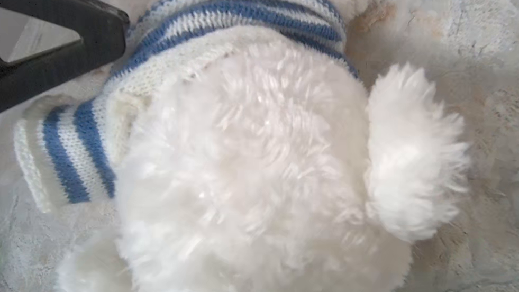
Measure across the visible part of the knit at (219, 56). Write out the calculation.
True size ≈ 15.5 cm
Edge pixels: (17, 156), (329, 2)
Apparent size = √((329 − 17)² + (156 − 2)²) = 348 px
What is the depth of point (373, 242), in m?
0.11
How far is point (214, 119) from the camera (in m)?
0.11
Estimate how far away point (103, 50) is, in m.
0.14
